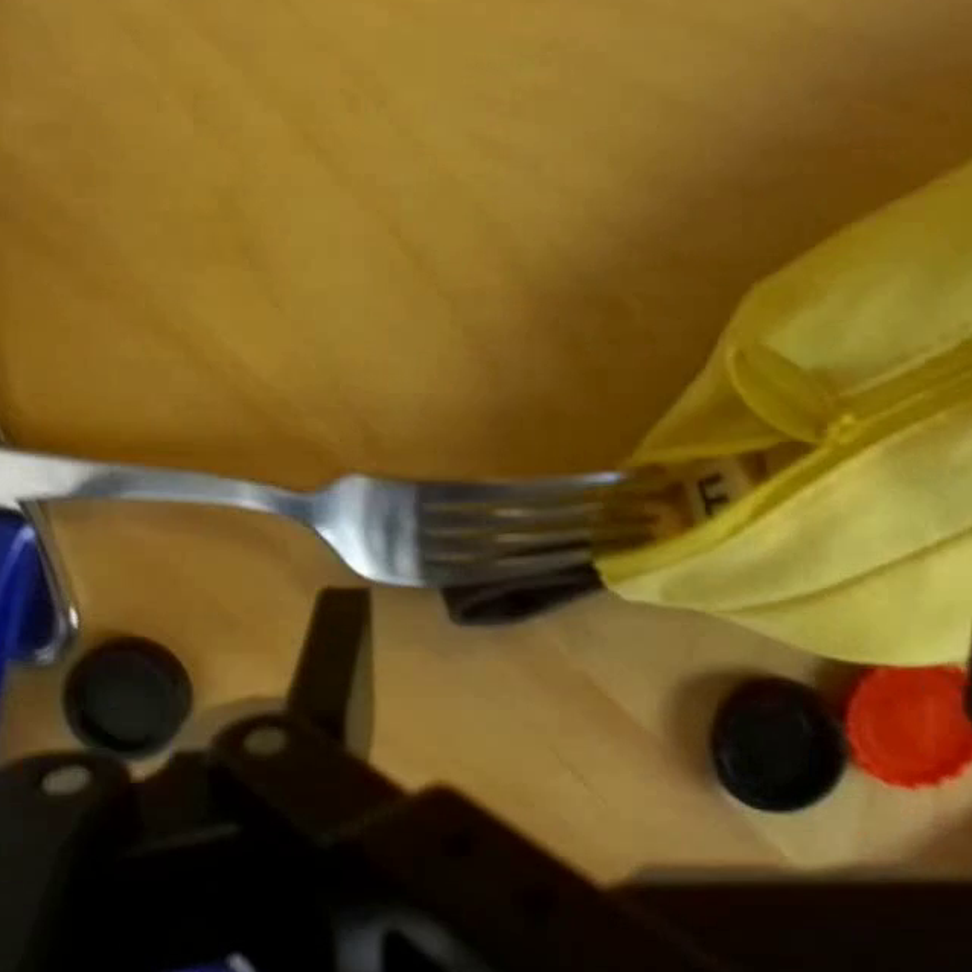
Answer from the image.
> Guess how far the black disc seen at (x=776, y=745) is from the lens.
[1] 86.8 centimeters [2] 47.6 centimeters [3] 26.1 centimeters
[3]
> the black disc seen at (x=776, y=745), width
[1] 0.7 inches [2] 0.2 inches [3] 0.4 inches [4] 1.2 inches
[4]
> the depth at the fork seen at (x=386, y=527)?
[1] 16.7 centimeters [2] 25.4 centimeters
[2]
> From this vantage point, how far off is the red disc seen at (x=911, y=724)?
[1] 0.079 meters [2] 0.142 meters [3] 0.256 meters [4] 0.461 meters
[3]
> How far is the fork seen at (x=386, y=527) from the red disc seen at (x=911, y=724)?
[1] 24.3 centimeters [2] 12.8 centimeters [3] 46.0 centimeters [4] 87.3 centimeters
[2]
